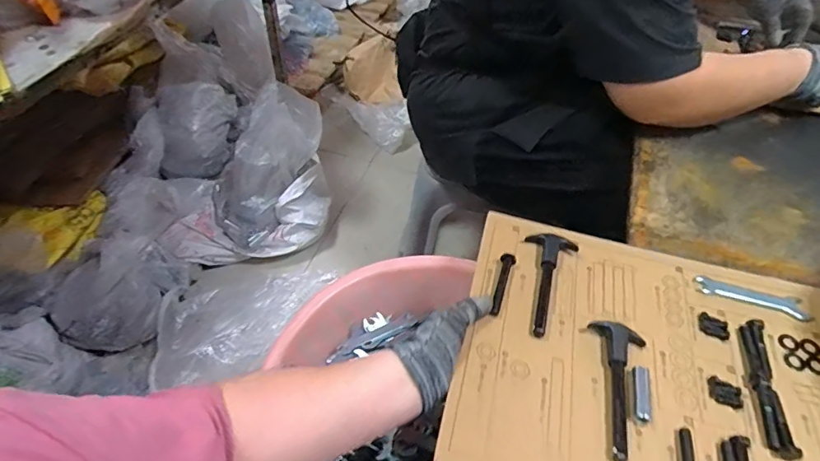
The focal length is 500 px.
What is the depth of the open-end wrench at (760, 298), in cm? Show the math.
Opposite edges: (694, 281), (810, 314)
True size across the line of sight ~ 12.8 cm
Size in the image = sqrt((810 - 694)**2 + (314 - 281)**2) = 121 px
Distance = focal length * true size / size in the image = 500 * 12.8 / 121 = 52.9 cm
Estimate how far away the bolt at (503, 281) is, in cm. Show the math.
Opposite edges: (510, 253), (490, 315)
True size across the line of sight ~ 6.6 cm
Size in the image = sqrt((510 - 490)**2 + (315 - 253)**2) = 65 px
Distance = focal length * true size / size in the image = 500 * 6.6 / 65 = 50.8 cm
